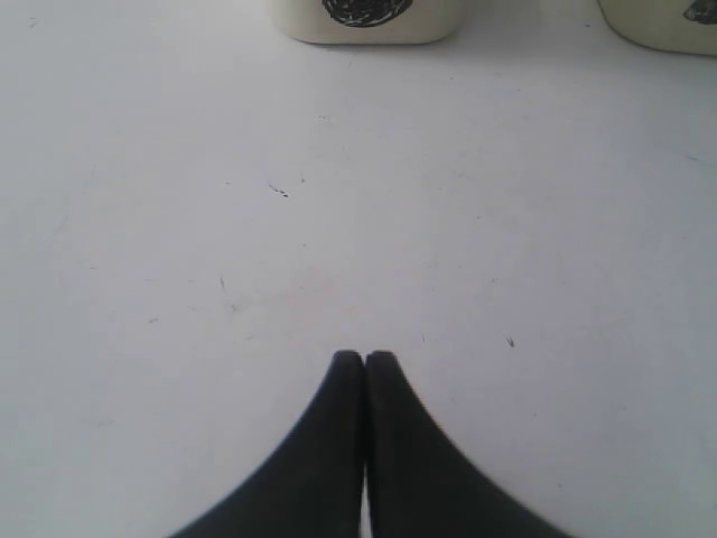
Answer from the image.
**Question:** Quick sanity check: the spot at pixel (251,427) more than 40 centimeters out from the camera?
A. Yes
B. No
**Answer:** B. No

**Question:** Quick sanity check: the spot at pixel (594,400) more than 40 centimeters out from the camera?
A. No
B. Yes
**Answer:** A. No

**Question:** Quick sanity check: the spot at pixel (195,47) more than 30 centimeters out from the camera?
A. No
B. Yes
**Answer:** B. Yes

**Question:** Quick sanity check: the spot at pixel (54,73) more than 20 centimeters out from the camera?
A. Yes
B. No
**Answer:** A. Yes

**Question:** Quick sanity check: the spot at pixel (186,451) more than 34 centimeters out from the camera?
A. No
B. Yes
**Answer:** A. No

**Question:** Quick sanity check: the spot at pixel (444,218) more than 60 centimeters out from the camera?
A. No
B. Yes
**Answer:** A. No

